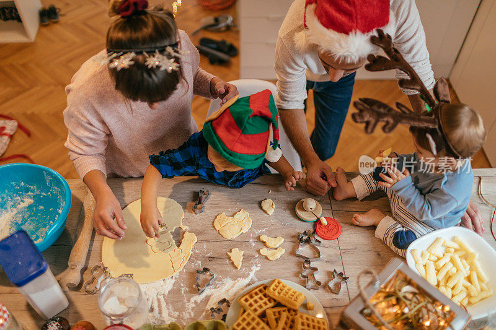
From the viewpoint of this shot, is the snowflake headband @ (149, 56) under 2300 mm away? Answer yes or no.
Yes
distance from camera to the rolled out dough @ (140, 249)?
1206 mm
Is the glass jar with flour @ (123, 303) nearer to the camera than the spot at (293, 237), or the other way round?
The glass jar with flour @ (123, 303)
